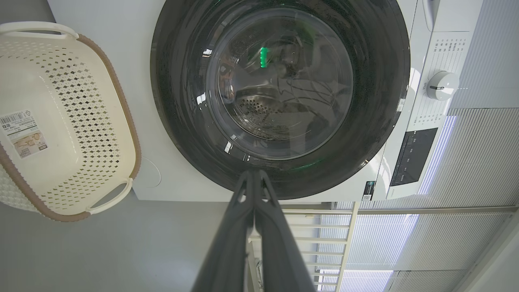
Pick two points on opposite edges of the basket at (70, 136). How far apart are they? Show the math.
Real size ≈ 28.5 cm
Endpoints: (70, 28), (70, 221)
Size in pixels = 221 - 28 = 193 px
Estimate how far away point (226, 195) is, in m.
0.51
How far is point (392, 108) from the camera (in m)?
0.33
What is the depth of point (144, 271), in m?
0.60
